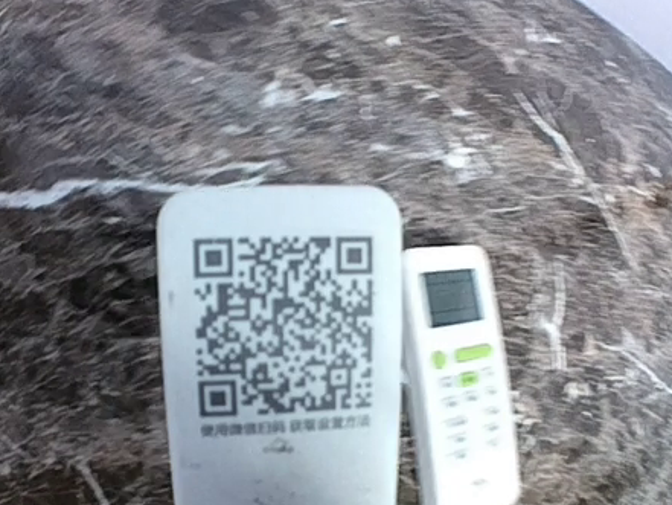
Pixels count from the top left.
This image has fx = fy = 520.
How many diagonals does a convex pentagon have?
A convex pentagon has five diagonals.
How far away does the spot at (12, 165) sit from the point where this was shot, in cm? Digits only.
18.8
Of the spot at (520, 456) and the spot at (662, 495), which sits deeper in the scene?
spot at (662, 495)
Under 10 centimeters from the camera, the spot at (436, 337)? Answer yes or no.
No
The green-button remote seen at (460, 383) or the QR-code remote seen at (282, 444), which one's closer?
QR-code remote
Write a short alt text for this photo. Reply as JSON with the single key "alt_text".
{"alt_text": "A white rounded panel printed with a QR code lies beside a white remote control on a dark marbled surface."}
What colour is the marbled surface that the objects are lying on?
Mottled brown and grey with white streaks
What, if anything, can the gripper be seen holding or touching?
Nothing visible; no gripper in view
